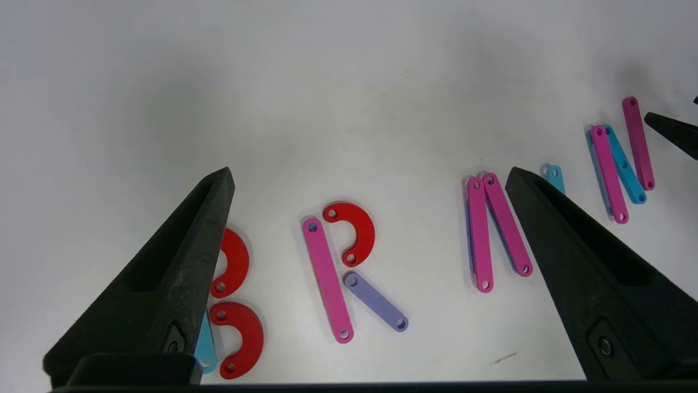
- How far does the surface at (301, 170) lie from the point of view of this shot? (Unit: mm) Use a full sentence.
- The surface at (301, 170) lies at roughly 366 mm from the camera.
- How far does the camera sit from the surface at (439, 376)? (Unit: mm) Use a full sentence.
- The depth of the surface at (439, 376) is 388 mm.
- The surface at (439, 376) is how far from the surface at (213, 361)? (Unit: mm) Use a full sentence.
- Measured in 3D, the distance from the surface at (213, 361) to the surface at (439, 376) is 240 mm.
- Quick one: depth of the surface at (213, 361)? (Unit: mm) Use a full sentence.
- The surface at (213, 361) sits 325 mm from the camera.
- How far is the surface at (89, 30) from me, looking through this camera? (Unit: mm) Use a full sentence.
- In this image, the depth of the surface at (89, 30) is roughly 332 mm.
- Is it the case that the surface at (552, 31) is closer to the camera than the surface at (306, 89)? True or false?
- false
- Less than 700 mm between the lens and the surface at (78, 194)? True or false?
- true
